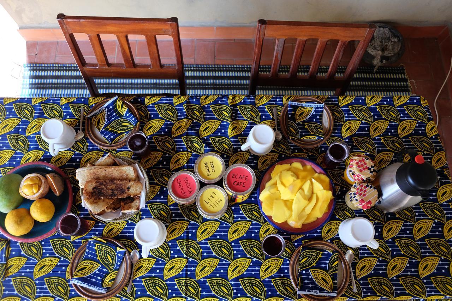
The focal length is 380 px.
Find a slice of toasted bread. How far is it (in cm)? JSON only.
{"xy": [105, 173], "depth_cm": 124.2}
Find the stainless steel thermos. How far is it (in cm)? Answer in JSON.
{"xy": [404, 182], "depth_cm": 117.1}
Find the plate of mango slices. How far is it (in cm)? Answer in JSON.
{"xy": [296, 196], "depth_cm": 118.8}
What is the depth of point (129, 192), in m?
1.23
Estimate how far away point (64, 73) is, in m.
2.19
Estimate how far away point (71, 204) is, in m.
1.30
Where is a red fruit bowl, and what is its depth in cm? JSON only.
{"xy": [285, 224], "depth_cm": 126.7}
